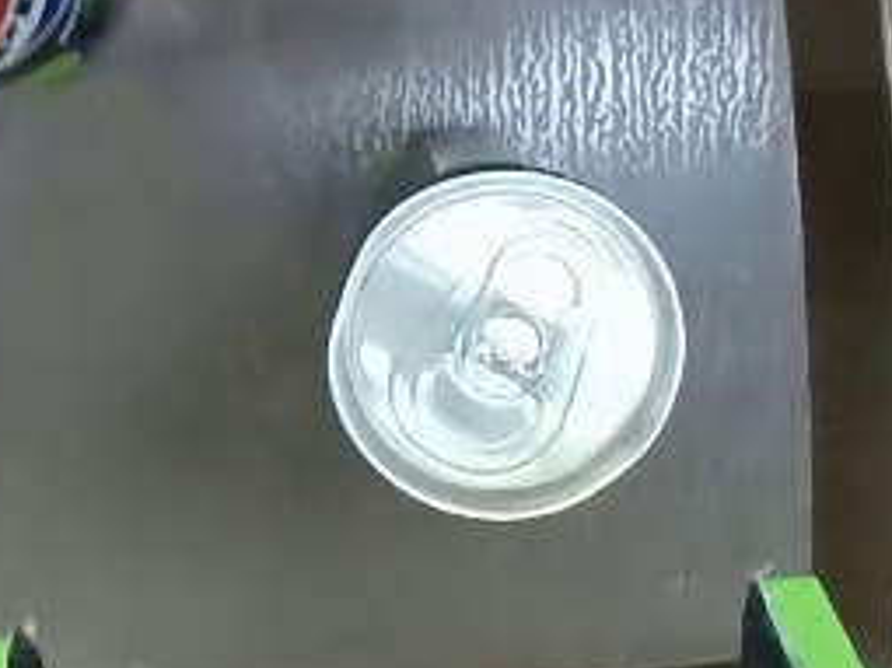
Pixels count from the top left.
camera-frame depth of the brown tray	12 inches
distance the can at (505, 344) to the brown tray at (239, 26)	6 inches
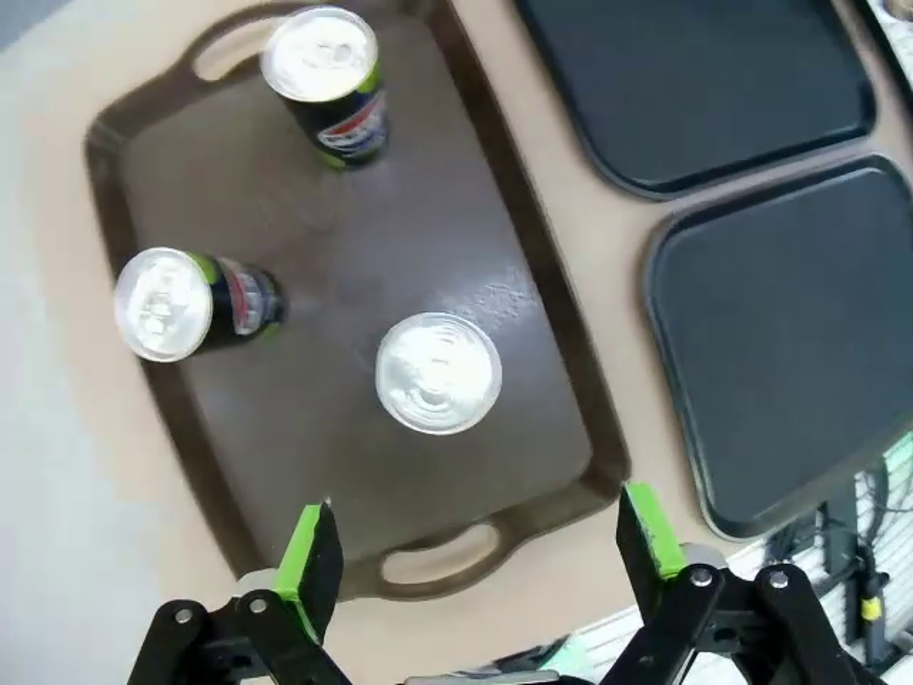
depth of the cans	8 inches
